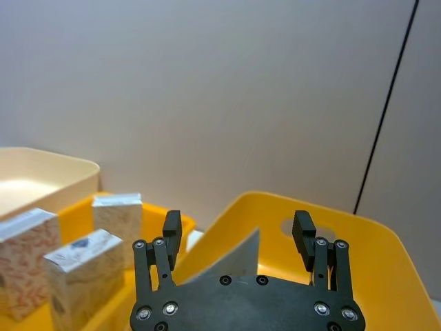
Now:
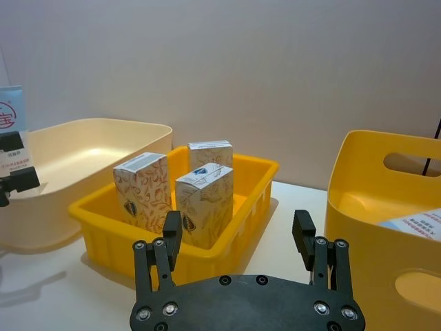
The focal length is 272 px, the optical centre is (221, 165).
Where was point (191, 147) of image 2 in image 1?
[94, 204]
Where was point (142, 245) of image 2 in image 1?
on the gripper
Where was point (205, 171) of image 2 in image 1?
[87, 244]
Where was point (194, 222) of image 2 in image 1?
[63, 306]
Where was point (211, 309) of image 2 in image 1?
on the gripper
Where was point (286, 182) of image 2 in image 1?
hidden
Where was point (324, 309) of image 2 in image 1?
on the gripper
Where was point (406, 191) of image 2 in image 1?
hidden
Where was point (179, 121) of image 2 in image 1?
[108, 160]
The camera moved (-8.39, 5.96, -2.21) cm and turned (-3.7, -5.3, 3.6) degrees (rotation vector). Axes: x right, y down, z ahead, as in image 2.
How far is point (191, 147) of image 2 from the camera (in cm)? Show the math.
Same point in image 1: (94, 204)
Lens distortion: small
Without the rotation = (94, 204) rotated by (3.7, 5.3, -3.6) degrees = (126, 192)
Parallax in x = 126 - 191 = -65 px
Pixels from centre = 126 - 221 = -95 px
Depth = (focal length * move right - pixels from centre * move ahead) / parallax = (272 * (-8.39) - (-95) * (-2.21)) / (-65) = (-2282.08 - 209.95) / (-65) = -2492.03 / (-65) = 38.3 cm
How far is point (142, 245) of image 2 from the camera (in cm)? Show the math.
Same point in image 1: it moves with the camera, so can't triangulate
Depth by eye: about 14.6 cm
